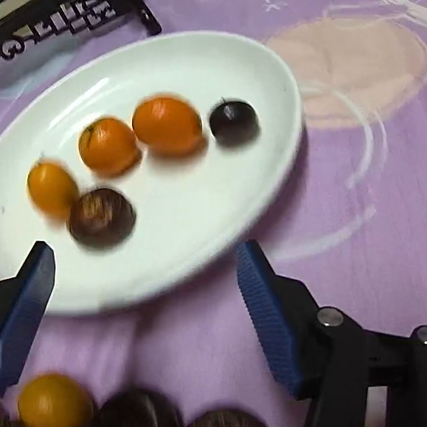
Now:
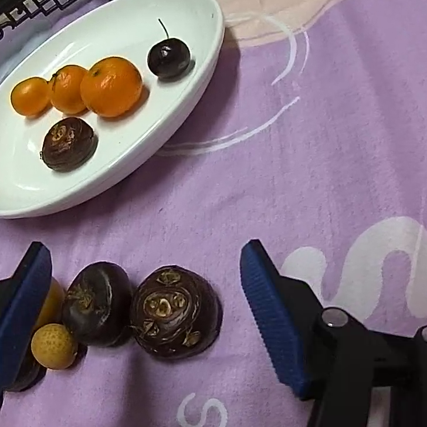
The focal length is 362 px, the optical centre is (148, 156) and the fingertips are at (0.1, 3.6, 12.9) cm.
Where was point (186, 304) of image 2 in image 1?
out of view
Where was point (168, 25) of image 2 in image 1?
[224, 81]
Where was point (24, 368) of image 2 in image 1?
out of view
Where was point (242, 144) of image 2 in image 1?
[310, 259]
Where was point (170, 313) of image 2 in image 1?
out of view
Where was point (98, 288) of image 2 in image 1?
[142, 417]
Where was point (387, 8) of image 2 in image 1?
out of view
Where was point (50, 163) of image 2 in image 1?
[78, 238]
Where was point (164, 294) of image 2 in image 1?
out of view
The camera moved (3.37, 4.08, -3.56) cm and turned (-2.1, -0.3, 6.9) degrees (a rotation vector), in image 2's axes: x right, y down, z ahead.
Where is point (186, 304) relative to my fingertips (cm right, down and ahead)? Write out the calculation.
Match in image 1: out of view, so can't triangulate
Estimated depth: about 13.6 cm
Right of the camera: about 1.5 cm
Down from the camera: about 6.0 cm
From the fingertips = (right, down, depth) - fingertips = (1.5, 6.0, 13.6) - (0.1, 3.6, 12.9) = (1.4, 2.4, 0.7) cm
Would the fingertips close on that exact spot? no
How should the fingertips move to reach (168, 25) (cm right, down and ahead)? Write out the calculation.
Match in image 1: (224, 81)
Lens distortion: small
With the camera's turn undone = (224, 81) rotated by (2.1, 0.3, -6.9) degrees = (216, 58)
Shift in x = 216 - 168 = 48 px
Pixels from centre = 216 - 148 = 68 px
Depth = (focal length * move right - pixels from centre * move ahead) / shift = (362 * 3.37 - 68 * (-3.56)) / 48 = (1219.94 - (-242.08)) / 48 = 1462.02 / 48 = 30.5 cm
Right of the camera: about 1.8 cm
Down from the camera: about -11.5 cm
From the fingertips = (right, down, depth) - fingertips = (1.8, -11.5, 30.5) - (0.1, 3.6, 12.9) = (1.7, -15.1, 17.6) cm
Would the fingertips close on that exact spot? no
